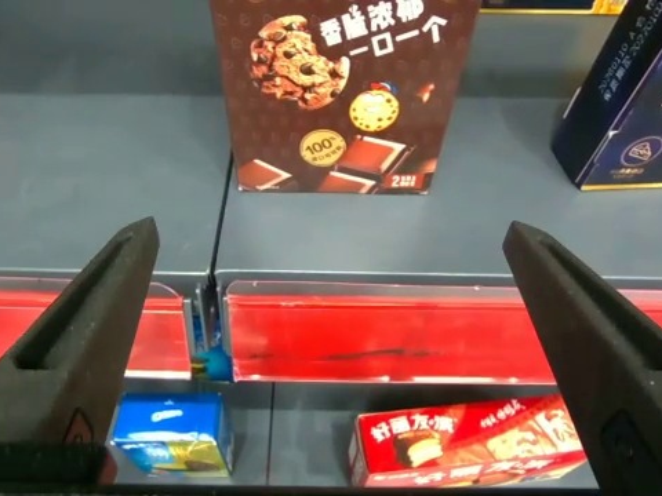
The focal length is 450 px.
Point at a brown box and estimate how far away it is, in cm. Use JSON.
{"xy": [342, 68], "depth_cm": 17.3}
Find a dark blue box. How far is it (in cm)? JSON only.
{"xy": [653, 126], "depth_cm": 19.3}
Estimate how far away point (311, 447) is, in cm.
52.4
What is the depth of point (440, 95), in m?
0.18
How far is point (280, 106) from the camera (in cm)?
18.5
